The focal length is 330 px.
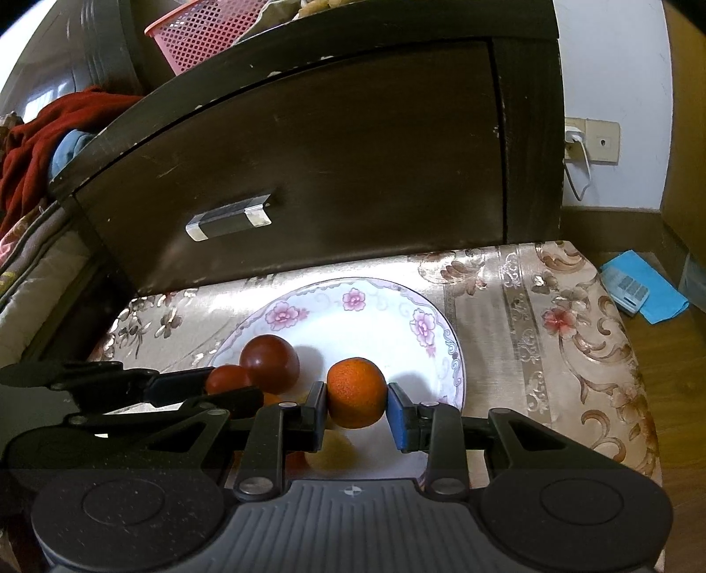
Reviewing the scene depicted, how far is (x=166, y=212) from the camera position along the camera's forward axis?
0.269 metres

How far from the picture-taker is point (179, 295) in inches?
13.38

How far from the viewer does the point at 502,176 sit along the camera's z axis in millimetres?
198

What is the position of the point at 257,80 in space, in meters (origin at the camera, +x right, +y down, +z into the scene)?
(-0.065, -0.155, 0.172)

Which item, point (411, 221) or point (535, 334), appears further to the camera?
point (411, 221)

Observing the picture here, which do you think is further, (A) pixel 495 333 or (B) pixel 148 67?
(B) pixel 148 67

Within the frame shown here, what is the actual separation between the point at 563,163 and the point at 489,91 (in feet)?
0.236

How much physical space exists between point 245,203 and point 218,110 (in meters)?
0.080

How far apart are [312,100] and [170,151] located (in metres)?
0.133

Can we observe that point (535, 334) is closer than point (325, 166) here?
Yes

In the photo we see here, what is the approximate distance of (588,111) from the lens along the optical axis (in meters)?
0.395

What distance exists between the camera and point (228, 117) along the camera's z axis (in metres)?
0.196

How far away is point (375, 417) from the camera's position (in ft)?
0.420

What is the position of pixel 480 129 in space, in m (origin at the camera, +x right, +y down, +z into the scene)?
(0.081, -0.117, 0.176)

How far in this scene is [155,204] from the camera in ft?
0.865

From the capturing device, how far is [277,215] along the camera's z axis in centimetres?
25.6

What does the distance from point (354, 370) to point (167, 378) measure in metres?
0.107

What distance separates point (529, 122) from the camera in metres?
0.162

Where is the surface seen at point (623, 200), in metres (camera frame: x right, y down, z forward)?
(0.570, -0.235, 0.488)

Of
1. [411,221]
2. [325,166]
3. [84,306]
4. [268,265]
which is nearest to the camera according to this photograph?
[325,166]

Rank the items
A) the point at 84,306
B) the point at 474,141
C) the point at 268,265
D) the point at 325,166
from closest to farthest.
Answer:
the point at 474,141 < the point at 325,166 < the point at 268,265 < the point at 84,306

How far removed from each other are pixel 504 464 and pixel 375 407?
2.70 inches

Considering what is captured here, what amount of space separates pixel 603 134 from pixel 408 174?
533 mm
